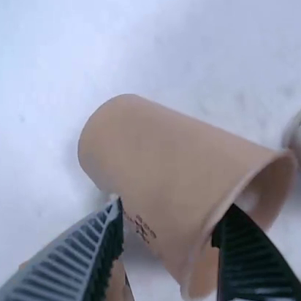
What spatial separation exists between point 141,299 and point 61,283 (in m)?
0.112

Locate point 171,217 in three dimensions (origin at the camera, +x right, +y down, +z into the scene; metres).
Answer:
(0.008, 0.024, 0.118)

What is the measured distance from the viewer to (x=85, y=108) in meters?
0.212

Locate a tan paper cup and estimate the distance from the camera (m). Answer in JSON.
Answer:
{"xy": [178, 173], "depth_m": 0.123}

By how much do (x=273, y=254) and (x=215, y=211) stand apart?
0.021m

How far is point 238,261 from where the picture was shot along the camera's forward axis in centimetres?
9.8

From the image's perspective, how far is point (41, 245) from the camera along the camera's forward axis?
0.686 ft

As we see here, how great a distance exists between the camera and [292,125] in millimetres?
179

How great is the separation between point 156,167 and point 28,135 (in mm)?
124

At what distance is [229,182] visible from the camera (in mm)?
110

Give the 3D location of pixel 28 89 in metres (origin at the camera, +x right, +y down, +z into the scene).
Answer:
(-0.084, -0.042, 0.224)

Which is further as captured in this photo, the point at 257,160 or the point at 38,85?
the point at 38,85

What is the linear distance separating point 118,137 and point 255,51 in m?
0.097

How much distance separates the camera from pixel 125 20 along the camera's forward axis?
0.686 ft

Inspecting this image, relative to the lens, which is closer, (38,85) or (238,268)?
(238,268)

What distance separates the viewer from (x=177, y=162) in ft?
0.415

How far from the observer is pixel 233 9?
19.4 centimetres

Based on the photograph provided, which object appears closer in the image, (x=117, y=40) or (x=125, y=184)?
(x=125, y=184)
